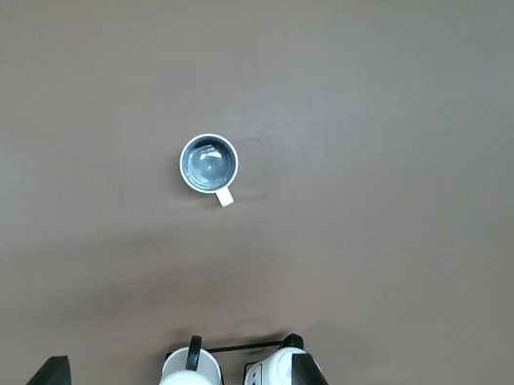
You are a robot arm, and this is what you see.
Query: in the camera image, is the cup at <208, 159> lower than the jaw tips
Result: No.
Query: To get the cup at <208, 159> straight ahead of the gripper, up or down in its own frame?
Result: Move up.
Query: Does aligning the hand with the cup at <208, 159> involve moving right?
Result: yes
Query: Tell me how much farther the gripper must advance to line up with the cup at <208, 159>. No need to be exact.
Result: 43 cm along the approach axis.
